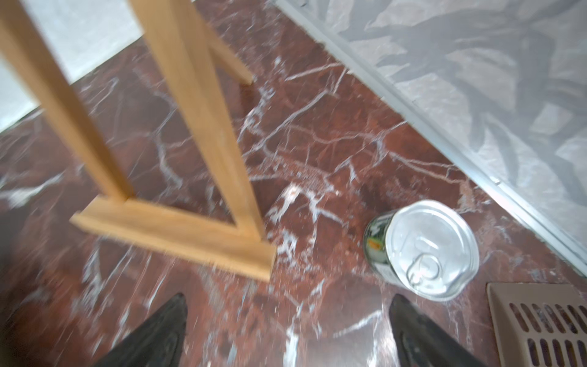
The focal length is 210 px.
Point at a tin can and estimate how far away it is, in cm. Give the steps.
Position in the image: (425, 247)
Edges: (405, 288), (441, 203)
Span in pixels = √((441 - 405)² + (288 - 203)²) = 92 px
Actual span ≈ 7.5 cm
Distance from the camera = focal length × actual span / span in pixels = 210 × 7.5 / 92 = 17.1 cm
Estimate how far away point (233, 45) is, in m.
0.313
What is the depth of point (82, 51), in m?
0.307
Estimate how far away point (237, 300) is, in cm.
22.7
